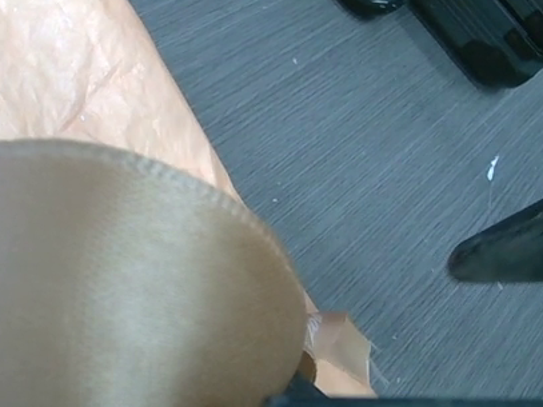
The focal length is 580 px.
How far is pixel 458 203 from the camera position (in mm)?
392

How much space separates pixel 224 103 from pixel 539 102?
11.31 inches

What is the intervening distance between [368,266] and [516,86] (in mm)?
207

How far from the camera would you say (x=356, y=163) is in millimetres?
365

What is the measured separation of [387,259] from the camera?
0.344 metres

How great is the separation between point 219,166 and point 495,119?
0.872 ft

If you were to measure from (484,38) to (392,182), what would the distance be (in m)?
0.140

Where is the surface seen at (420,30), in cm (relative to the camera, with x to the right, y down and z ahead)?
(11.1, -13.0, 45.1)

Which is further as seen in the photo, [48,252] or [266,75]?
[266,75]

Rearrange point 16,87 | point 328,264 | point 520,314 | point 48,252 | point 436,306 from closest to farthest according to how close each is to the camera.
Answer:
1. point 48,252
2. point 16,87
3. point 328,264
4. point 436,306
5. point 520,314

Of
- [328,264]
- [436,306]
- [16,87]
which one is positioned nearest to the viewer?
[16,87]

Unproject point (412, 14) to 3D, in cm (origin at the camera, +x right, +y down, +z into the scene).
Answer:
(10.6, -14.2, 45.3)

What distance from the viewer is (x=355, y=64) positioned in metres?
0.401

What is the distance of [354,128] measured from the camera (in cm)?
37.6

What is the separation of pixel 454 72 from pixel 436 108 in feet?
0.147

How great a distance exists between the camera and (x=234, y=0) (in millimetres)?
373

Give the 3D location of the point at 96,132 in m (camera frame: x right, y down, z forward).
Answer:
(-0.070, -0.028, 0.229)

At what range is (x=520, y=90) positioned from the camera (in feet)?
1.580

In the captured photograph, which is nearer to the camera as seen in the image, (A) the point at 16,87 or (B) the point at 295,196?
(A) the point at 16,87

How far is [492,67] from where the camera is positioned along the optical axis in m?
0.439

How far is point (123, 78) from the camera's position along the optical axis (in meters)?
0.239

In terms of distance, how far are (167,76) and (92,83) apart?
0.038 meters

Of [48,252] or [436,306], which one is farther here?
[436,306]
